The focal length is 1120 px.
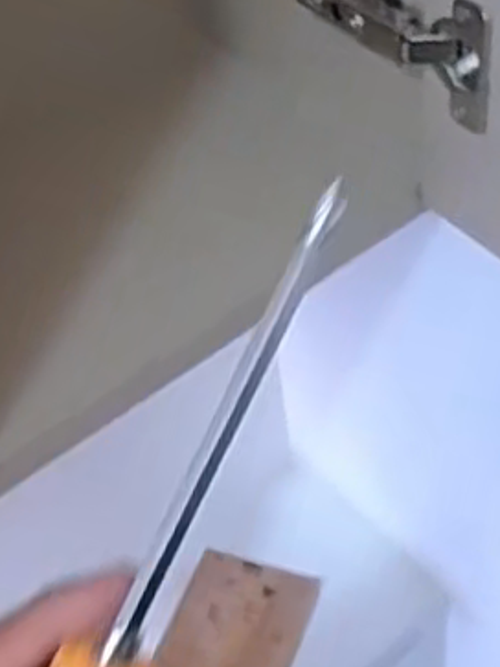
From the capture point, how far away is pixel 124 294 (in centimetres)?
50.6

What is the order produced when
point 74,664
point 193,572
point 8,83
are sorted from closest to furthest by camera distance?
point 74,664
point 8,83
point 193,572

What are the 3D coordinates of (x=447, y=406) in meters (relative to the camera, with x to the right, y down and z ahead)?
(0.135, 0.050, 0.763)

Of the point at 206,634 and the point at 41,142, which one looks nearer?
the point at 41,142

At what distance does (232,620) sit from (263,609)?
0.024m

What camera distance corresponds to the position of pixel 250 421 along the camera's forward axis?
0.901 m

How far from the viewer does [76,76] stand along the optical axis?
0.565 meters

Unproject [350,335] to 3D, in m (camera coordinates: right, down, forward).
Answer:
(0.068, 0.001, 0.757)

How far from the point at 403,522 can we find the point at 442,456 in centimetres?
8.9

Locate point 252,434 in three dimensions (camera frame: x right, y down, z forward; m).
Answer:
(0.003, 0.081, 0.902)

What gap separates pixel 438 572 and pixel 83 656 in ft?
2.059

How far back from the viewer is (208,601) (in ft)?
2.810

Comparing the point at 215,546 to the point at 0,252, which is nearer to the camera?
the point at 0,252

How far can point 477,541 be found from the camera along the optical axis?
835 millimetres

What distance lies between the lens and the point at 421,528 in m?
0.856

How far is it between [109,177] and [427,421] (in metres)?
0.310

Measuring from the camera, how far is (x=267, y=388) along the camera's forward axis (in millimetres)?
900

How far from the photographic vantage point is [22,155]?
55.7 cm

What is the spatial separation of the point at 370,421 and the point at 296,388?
60mm

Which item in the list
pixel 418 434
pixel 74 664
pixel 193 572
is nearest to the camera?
pixel 74 664

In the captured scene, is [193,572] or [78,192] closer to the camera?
[78,192]

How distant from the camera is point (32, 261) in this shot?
0.577 meters

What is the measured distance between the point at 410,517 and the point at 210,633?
173mm
